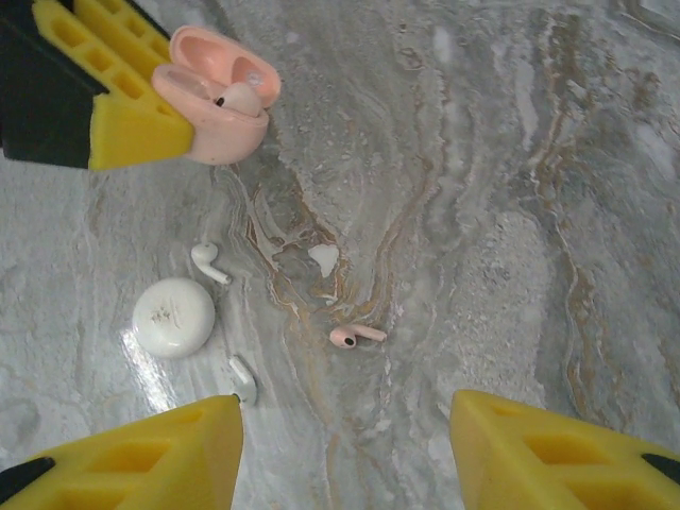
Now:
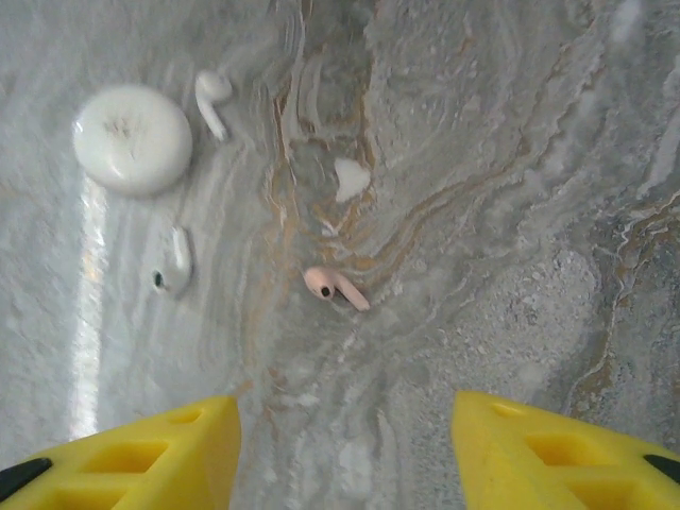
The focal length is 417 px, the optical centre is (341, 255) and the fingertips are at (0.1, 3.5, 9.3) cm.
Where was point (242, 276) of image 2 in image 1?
[291, 365]
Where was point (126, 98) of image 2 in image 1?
[155, 293]
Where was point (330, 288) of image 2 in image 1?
[352, 337]
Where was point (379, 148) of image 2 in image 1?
[332, 225]
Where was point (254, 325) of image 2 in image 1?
[317, 394]
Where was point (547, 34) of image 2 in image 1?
[398, 86]
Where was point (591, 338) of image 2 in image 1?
[556, 263]
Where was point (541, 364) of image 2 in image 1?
[533, 303]
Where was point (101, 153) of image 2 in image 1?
[157, 338]
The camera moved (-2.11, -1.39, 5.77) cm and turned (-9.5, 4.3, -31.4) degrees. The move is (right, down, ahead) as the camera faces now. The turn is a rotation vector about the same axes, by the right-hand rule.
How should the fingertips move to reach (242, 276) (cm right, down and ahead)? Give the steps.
Same point in image 1: (291, 365)
Lens distortion: small
With the camera's turn undone = (291, 365) rotated by (9.5, -4.3, 31.4) degrees = (230, 248)
Disparity in y = 248 - 276 = -28 px
Pixels from centre = 248 - 255 = -7 px
Depth = (focal length · move down - pixels from centre · move ahead) / disparity = (417 · (-1.39) - (-7) · 5.77) / (-28) = (-579.63 - (-40.39)) / (-28) = -539.24 / (-28) = 19.3 cm
Right of the camera = (x - centre x) · depth / focal length = (242 - 341) · 19.3 / 417 = -4.6 cm
Down from the camera = (y - centre y) · depth / focal length = (276 - 255) · 19.3 / 417 = 1.0 cm
From the fingertips = (right, down, depth) - fingertips = (-4.6, 1.0, 19.3) - (0.1, 3.5, 9.3) = (-4.7, -2.5, 10.0) cm
Between the fingers? no
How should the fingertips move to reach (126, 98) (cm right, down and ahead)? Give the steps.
Same point in image 1: (155, 293)
Lens distortion: small
With the camera's turn undone = (155, 293) rotated by (9.5, -4.3, 31.4) degrees = (141, 110)
Disparity in x = 141 - 126 = 15 px
Pixels from centre = 141 - 341 = -200 px
Depth = (focal length · move right - pixels from centre · move ahead) / disparity = (417 · (-2.11) - (-200) · 5.77) / 15 = (-879.87 - (-1154)) / 15 = 274.13 / 15 = 18.3 cm
Right of the camera ≈ -9.6 cm
Down from the camera ≈ -7.0 cm
From the fingertips = (right, down, depth) - fingertips = (-9.6, -7.0, 18.3) - (0.1, 3.5, 9.3) = (-9.7, -10.5, 9.0) cm
Between the fingers? no
